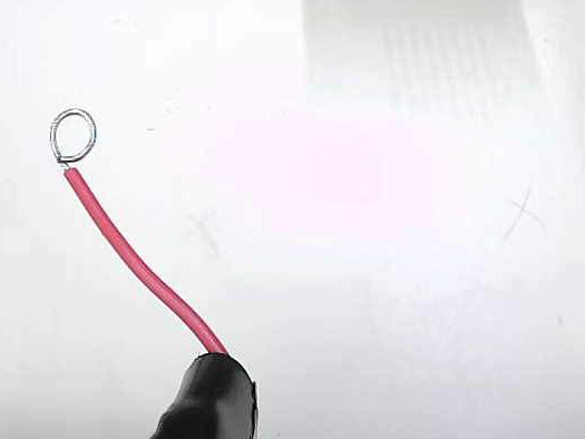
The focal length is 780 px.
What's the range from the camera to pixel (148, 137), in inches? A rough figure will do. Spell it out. eleven inches
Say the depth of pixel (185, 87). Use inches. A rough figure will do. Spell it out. eleven inches
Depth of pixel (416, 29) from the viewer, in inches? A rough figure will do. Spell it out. twelve inches
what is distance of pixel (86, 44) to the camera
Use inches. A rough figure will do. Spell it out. twelve inches
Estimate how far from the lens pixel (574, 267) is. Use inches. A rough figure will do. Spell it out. ten inches
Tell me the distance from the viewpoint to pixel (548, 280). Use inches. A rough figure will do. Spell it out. ten inches
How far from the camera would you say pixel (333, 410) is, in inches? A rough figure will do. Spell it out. nine inches
